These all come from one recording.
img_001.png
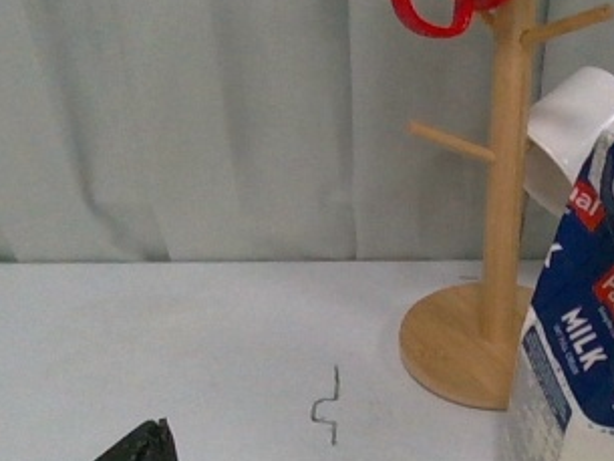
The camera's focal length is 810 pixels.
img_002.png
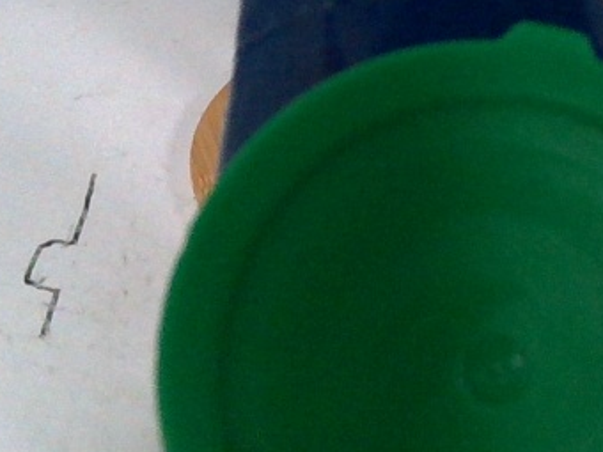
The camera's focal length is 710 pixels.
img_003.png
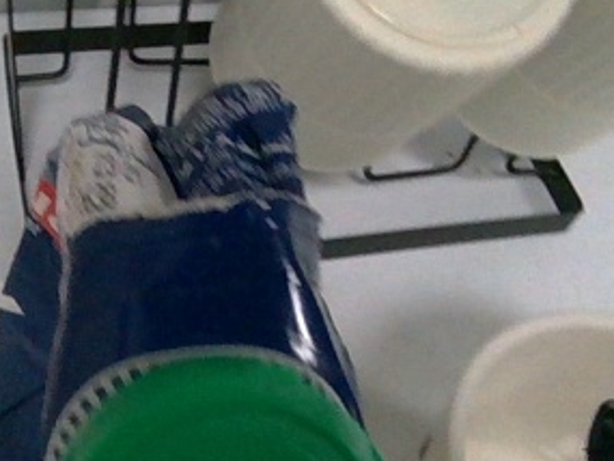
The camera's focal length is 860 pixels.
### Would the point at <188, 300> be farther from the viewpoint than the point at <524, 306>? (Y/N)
N

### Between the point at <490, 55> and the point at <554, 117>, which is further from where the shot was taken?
point at <554, 117>

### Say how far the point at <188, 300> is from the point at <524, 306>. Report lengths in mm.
294

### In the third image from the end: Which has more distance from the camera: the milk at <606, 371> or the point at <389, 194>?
point at <389, 194>

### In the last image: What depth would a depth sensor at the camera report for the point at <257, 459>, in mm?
63

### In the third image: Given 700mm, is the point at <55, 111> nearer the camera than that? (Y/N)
Y

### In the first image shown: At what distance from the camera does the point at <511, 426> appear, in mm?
382

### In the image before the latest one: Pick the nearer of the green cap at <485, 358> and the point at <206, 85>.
green cap at <485, 358>

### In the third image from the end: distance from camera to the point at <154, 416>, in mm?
486

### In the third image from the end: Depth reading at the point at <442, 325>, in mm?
517

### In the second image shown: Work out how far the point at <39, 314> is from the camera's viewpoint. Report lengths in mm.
256

